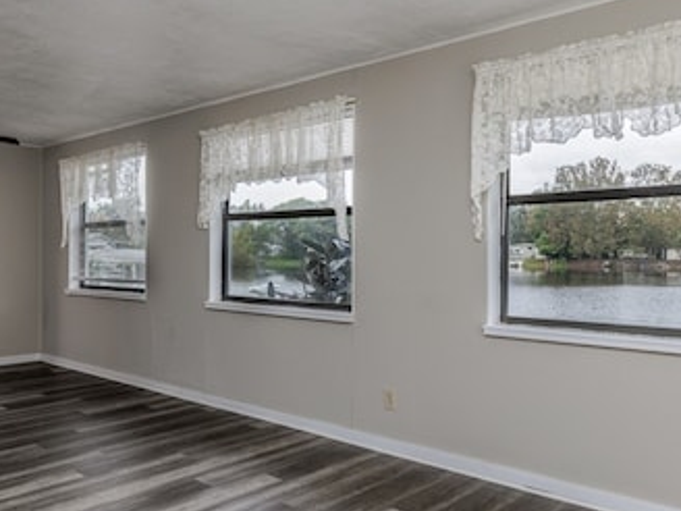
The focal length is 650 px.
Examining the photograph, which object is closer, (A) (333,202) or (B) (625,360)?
(B) (625,360)

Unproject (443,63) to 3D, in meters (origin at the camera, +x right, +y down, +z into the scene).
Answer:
(0.58, -1.10, 3.85)

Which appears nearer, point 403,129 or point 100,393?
point 403,129

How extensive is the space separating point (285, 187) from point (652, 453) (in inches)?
114

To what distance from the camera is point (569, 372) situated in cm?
338

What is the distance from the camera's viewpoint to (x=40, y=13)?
3197 mm

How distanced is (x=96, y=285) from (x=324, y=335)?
3.18 meters

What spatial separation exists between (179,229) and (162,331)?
92 cm

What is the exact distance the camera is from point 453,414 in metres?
3.79

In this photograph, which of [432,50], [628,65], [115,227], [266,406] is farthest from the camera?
[115,227]

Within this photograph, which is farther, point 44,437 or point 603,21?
point 44,437

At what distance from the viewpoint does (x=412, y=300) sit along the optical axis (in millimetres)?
3983

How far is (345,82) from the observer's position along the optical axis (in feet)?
14.2

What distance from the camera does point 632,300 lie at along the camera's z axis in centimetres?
331

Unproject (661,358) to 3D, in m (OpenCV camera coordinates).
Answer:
(1.45, 0.47, 3.12)

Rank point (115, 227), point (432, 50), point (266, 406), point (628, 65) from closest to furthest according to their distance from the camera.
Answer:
point (628, 65) < point (432, 50) < point (266, 406) < point (115, 227)

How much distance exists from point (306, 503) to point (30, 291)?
5.05m

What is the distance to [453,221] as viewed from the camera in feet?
12.4

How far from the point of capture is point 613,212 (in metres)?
3.38

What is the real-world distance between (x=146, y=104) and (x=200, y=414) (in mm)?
2509

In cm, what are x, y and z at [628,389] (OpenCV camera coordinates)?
(135, 64, 321)

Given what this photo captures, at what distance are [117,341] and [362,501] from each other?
3.61m

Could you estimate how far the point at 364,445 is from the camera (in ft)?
13.7
